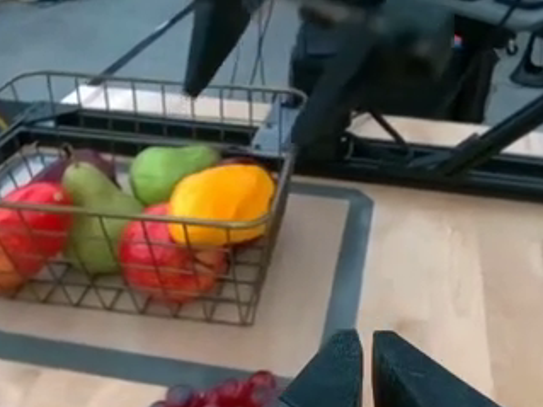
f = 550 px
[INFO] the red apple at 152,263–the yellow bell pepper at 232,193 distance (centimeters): 9
